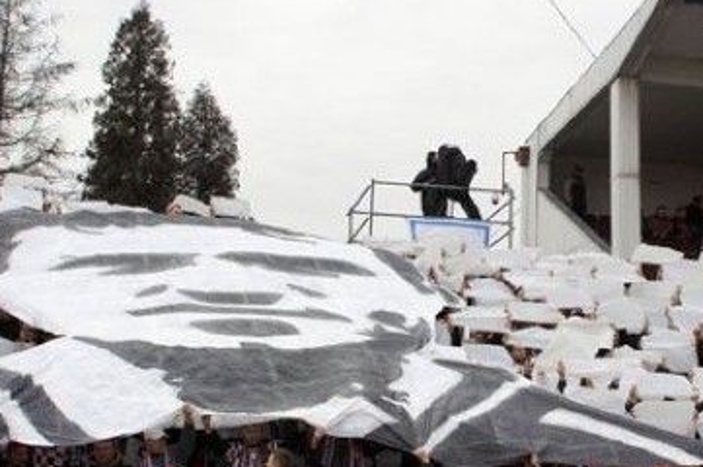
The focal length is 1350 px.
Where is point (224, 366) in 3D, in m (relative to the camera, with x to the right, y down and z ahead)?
(-1.13, 1.20, 12.13)

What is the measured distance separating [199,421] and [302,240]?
19.3ft

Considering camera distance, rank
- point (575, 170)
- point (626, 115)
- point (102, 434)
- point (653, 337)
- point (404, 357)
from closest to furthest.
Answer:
point (102, 434), point (404, 357), point (653, 337), point (626, 115), point (575, 170)

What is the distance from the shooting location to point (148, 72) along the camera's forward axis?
152 feet

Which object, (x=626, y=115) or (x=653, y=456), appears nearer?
(x=653, y=456)

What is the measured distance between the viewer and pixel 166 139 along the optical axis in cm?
4547

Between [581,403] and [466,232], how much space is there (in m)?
10.3

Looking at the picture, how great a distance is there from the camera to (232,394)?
11.6m

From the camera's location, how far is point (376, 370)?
12471mm

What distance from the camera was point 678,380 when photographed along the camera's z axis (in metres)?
14.3

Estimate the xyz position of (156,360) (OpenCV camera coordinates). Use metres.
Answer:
(-1.74, 1.15, 12.22)

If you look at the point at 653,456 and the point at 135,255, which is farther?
the point at 135,255

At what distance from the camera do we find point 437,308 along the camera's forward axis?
15334 mm

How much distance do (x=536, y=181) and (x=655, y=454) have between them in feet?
58.0

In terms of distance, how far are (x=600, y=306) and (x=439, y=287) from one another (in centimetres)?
208

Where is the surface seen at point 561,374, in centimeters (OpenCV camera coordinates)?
(229, 153, 1447)

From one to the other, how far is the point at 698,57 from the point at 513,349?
10576mm

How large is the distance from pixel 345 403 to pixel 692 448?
10.1 ft

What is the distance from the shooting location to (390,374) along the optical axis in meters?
12.4

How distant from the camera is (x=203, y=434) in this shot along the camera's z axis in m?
12.5

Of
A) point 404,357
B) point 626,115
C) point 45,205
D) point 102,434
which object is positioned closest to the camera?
point 102,434

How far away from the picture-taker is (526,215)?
2861 cm

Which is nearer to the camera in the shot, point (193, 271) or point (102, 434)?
point (102, 434)
